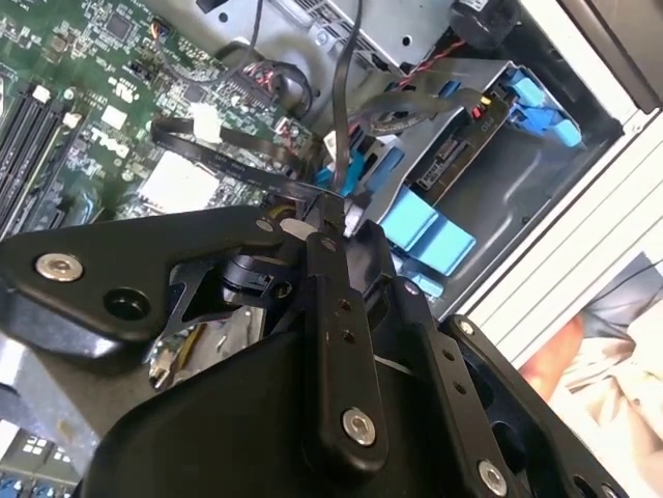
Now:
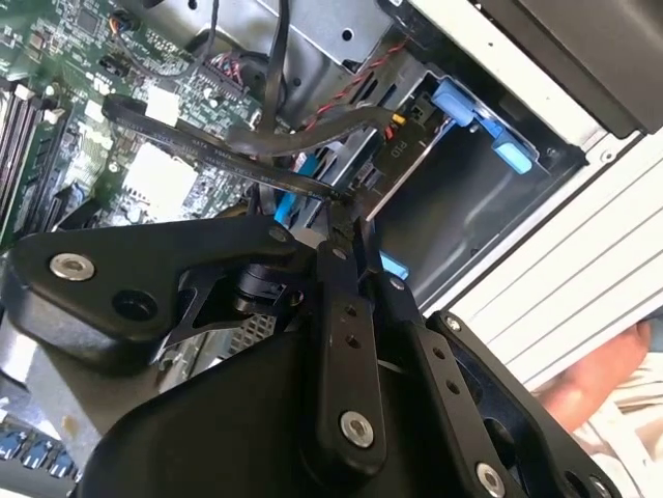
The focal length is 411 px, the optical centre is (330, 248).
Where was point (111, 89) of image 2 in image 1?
[134, 95]
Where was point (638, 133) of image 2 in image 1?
[658, 109]
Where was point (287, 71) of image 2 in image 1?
[311, 81]
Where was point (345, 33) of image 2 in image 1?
[405, 39]
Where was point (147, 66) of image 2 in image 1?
[178, 73]
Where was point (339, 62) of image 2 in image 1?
[397, 64]
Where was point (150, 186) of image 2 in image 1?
[165, 195]
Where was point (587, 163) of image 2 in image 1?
[624, 133]
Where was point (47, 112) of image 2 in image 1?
[67, 116]
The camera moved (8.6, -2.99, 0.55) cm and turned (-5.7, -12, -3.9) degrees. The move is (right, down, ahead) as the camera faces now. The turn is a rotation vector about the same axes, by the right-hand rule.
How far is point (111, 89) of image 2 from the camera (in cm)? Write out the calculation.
Match in image 1: (134, 95)
Lens distortion: small
Corrected for the turn = (134, 95) rotated by (5.7, 12, 3.9) degrees = (237, 49)
Parallax in x = 237 − 111 = 126 px
Pixels from centre = 237 − 330 = -93 px
Depth = (focal length × move right − pixels from centre × move ahead) / parallax = (411 × 8.6 − (-93) × 0.55) / 126 = (3534.6 − (-51.15)) / 126 = 3585.75 / 126 = 28.5 cm
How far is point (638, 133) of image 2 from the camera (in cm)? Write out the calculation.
Match in image 1: (658, 109)
Lens distortion: small
Corrected for the turn = (658, 109) rotated by (5.7, 12, 3.9) degrees = (865, 54)
Parallax in x = 865 − 638 = 227 px
Pixels from centre = 865 − 330 = 535 px
Depth = (focal length × move right − pixels from centre × move ahead) / parallax = (411 × 8.6 − 535 × 0.55) / 227 = (3534.6 − 294.25) / 227 = 3240.35 / 227 = 14.3 cm
